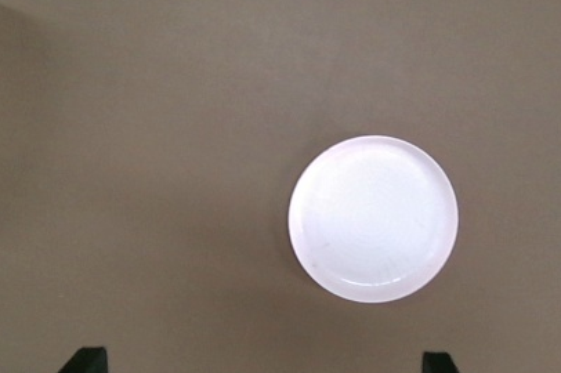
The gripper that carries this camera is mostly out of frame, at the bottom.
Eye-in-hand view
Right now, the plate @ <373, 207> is 443 millimeters from the gripper tips.
